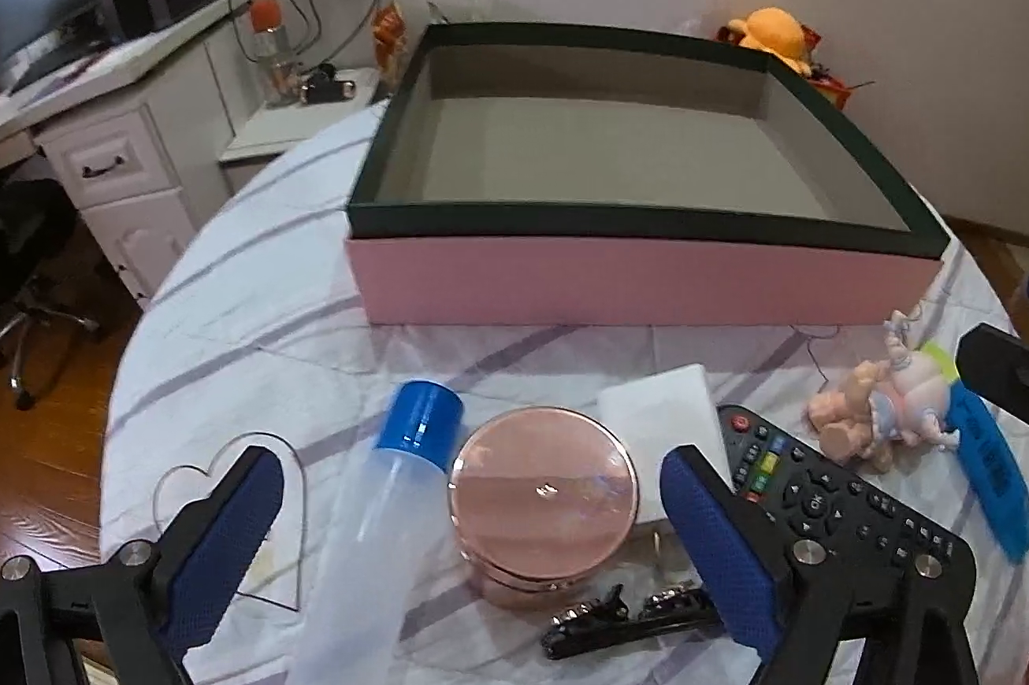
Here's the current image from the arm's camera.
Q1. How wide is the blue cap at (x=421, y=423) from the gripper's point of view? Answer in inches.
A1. 1 inch.

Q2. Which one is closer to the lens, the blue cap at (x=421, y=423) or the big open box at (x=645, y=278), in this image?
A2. The blue cap.

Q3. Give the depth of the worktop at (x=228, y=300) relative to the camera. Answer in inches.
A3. 8 inches.

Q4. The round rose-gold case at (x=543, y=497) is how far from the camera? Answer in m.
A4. 0.10 metres.

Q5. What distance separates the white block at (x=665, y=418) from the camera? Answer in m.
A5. 0.14 metres.

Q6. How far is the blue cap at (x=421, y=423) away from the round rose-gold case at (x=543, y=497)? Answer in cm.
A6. 6 centimetres.

